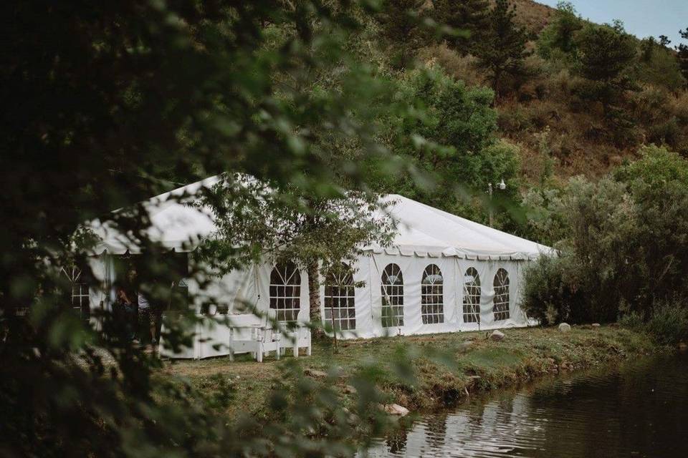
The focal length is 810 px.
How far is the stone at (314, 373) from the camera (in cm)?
1054.7
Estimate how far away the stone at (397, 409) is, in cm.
1077.3
